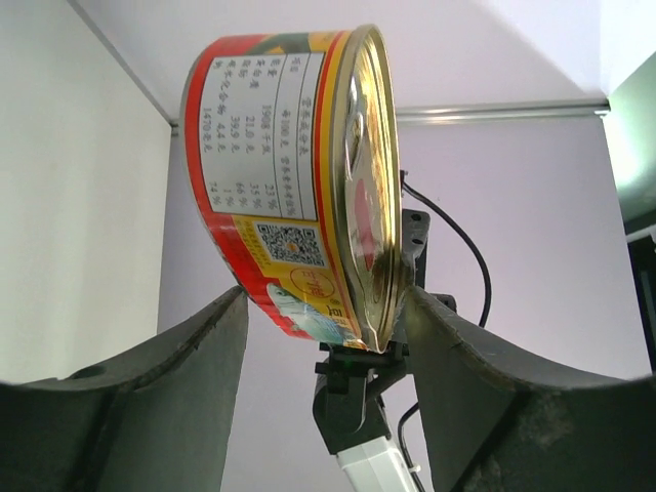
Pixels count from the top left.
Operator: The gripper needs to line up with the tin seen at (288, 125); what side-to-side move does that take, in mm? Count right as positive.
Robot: -8
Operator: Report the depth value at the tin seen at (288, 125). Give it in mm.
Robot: 98
